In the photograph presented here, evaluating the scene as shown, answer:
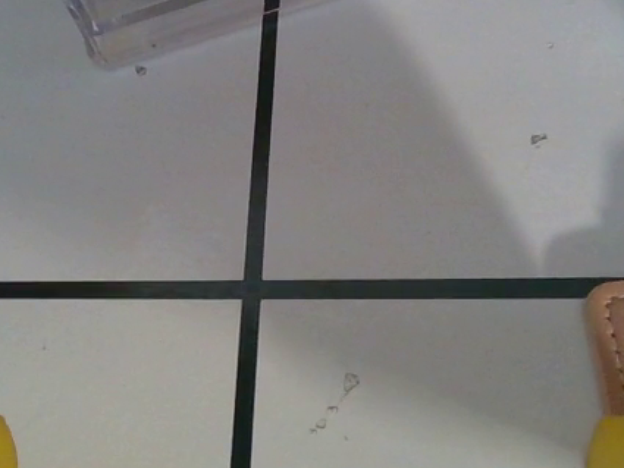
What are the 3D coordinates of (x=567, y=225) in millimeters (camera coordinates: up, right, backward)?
(2, 49, -113)

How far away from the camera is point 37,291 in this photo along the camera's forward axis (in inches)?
4.96

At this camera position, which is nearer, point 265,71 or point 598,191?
point 598,191

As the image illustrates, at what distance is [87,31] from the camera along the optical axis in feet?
0.45

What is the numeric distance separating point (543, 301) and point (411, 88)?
0.174ft

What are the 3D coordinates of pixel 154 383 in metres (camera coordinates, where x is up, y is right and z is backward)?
(-0.030, -0.031, -0.115)

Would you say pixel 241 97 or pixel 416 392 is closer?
pixel 416 392

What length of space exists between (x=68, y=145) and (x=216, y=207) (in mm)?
43

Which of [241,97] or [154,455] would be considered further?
[241,97]

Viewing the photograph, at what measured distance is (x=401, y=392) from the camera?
10.7 cm

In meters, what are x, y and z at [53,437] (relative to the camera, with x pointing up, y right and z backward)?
(-0.041, -0.052, -0.114)

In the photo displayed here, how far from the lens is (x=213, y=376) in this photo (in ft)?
0.37

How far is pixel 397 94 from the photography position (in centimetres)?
12.9

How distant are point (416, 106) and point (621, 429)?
0.239ft

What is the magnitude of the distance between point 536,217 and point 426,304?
0.090 ft

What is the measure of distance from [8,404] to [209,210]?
0.06m

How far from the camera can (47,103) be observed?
5.65 inches

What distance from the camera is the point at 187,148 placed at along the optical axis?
13.2 centimetres

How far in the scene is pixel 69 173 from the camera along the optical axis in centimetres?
13.5

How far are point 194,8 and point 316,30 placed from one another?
31mm

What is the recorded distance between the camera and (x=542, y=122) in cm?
12.1
